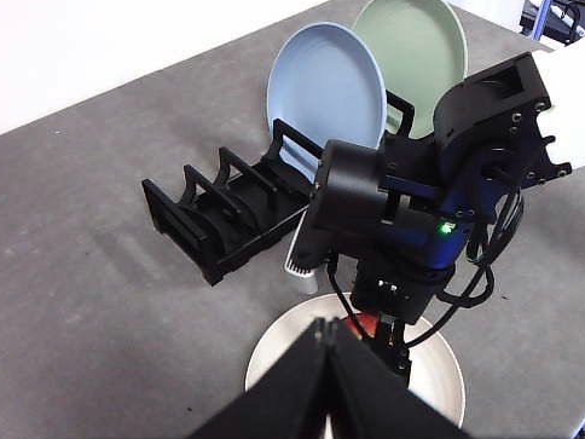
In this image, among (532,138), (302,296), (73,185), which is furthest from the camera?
(73,185)

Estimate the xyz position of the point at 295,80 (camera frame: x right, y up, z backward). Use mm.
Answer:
(4, 180, -713)

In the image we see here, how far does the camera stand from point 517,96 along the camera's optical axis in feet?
0.965

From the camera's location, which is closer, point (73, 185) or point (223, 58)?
point (73, 185)

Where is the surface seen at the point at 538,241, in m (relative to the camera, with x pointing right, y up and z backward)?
(0.296, -0.026, -0.645)

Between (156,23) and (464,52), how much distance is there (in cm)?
47.8

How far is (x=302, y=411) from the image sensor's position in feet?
0.288

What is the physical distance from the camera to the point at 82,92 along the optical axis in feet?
2.813

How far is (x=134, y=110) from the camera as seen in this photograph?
2.763 ft

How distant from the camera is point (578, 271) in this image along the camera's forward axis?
24.05 inches

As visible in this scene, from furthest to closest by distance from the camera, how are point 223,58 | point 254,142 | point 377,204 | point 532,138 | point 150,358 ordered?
point 223,58 → point 254,142 → point 150,358 → point 377,204 → point 532,138

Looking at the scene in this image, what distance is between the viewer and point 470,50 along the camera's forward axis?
3.083ft

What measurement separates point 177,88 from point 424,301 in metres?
0.613

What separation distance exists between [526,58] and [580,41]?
0.029m

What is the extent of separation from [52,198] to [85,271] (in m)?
0.137

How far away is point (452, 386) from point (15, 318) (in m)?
0.451

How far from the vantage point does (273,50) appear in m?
0.955

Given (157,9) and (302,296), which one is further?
(157,9)

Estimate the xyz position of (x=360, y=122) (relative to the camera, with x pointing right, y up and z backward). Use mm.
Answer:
(81, 115, -650)

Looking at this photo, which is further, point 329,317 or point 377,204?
point 329,317

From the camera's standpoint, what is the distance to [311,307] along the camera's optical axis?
0.585m

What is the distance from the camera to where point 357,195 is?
1.146 feet

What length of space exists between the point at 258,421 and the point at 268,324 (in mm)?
501
